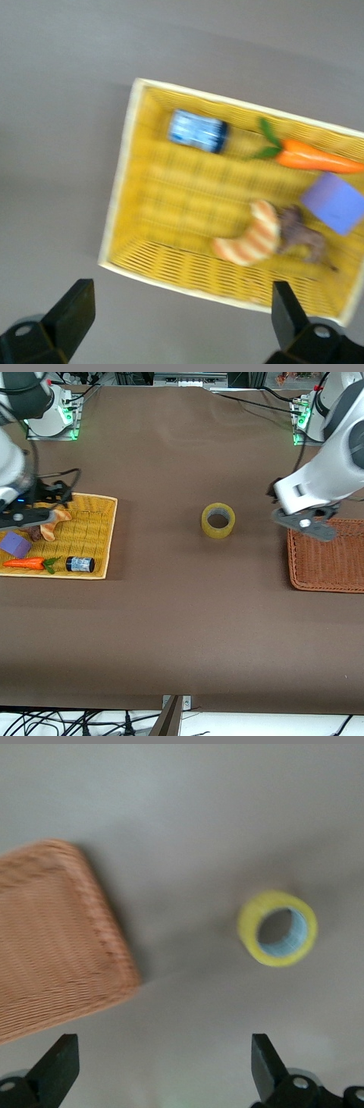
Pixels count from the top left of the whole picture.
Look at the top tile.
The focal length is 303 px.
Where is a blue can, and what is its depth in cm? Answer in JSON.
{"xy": [198, 130], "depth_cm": 40.9}
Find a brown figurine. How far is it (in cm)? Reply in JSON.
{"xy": [302, 233], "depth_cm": 46.9}
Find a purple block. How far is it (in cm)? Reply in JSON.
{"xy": [336, 204], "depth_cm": 42.6}
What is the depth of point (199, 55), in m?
0.440
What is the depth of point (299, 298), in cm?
47.2
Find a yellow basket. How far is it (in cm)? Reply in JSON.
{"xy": [119, 192], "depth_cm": 40.6}
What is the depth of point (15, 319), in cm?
54.0
